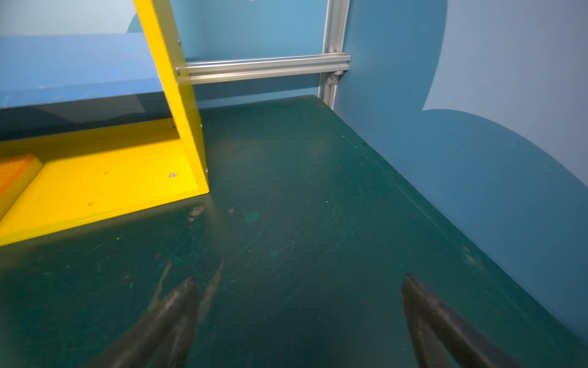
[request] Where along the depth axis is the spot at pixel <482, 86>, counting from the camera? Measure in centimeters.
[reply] 22.8cm
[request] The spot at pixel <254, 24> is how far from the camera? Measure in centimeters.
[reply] 40.7cm
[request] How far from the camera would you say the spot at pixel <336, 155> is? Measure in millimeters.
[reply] 358mm
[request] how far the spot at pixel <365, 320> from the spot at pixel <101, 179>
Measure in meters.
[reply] 0.348m
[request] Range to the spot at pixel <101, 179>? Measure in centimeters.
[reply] 27.1cm
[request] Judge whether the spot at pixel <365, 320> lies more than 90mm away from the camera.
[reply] yes
